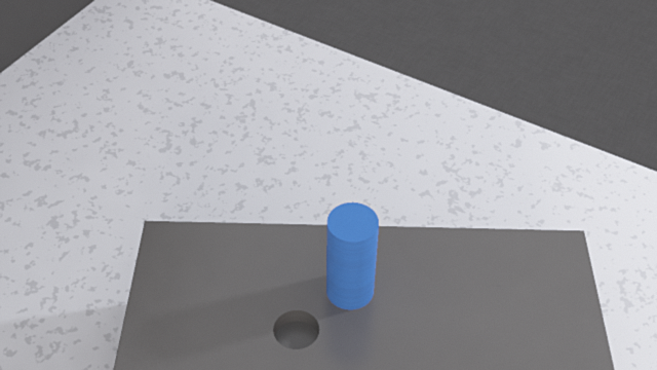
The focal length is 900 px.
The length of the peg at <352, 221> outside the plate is 4.8 centimeters.
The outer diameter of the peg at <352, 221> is 2.1 centimeters.
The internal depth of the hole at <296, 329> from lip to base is 0.9 centimeters.
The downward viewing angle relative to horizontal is 47°.
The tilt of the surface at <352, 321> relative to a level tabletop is 0°.
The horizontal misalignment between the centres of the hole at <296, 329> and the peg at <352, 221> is 3.2 centimeters.
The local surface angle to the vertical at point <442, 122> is 90°.
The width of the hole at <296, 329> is 2.0 centimeters.
